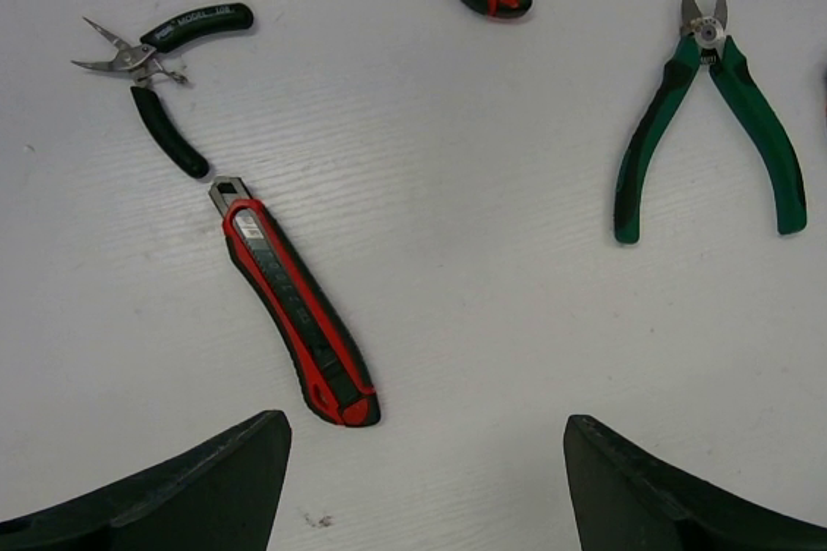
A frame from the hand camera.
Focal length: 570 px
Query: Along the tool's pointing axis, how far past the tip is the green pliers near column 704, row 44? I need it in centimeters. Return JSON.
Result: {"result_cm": 26.6}
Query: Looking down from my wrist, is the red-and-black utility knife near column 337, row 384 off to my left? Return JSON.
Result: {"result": true}
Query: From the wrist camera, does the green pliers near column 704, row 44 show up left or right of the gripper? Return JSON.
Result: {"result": "right"}
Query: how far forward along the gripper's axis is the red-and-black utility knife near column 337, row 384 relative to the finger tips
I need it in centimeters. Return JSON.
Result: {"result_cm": 11.1}
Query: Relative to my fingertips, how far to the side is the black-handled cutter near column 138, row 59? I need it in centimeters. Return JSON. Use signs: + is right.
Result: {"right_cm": -16.4}
